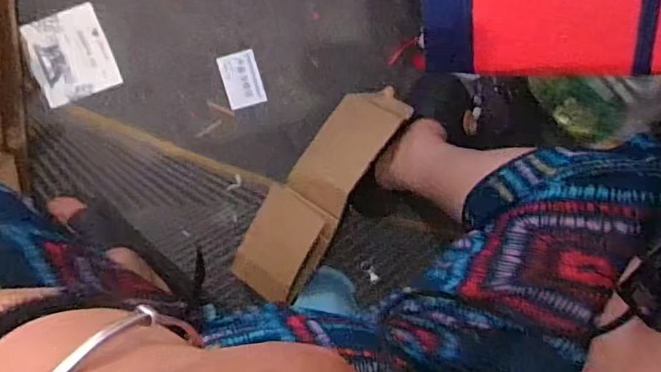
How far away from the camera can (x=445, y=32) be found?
317 millimetres

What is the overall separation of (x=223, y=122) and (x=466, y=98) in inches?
12.85

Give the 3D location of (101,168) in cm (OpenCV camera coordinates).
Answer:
(-31.0, -2.3, 71.3)

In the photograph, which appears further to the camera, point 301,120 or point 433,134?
point 301,120

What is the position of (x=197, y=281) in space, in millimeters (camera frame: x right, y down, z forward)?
(-184, 132, 728)

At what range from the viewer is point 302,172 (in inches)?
28.15

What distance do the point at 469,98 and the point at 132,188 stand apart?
1.549 feet

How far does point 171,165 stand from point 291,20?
0.26 metres

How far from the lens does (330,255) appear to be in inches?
28.44

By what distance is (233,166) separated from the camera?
72.6 centimetres

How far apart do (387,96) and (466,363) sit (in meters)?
0.40

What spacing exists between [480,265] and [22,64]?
62.4cm

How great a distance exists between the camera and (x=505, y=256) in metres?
0.41

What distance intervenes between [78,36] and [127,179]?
0.20 metres

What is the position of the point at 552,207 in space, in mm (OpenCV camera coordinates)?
(166, 16, 399)

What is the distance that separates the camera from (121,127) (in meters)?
0.71

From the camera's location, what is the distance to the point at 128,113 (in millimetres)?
711

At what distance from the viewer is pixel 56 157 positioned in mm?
700

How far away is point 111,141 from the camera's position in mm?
712
